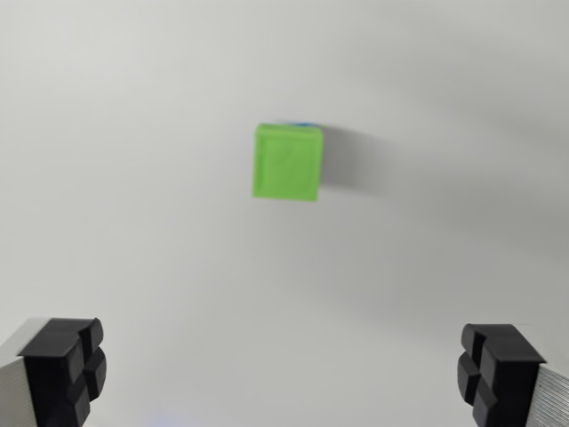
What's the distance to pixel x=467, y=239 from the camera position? 18.9 in.
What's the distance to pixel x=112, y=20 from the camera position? 16.7 in.
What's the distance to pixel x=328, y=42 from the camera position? 16.8 in.
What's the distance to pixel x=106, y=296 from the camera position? 19.8 in.
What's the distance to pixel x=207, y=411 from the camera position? 21.4 in.
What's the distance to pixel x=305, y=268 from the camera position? 19.3 in.
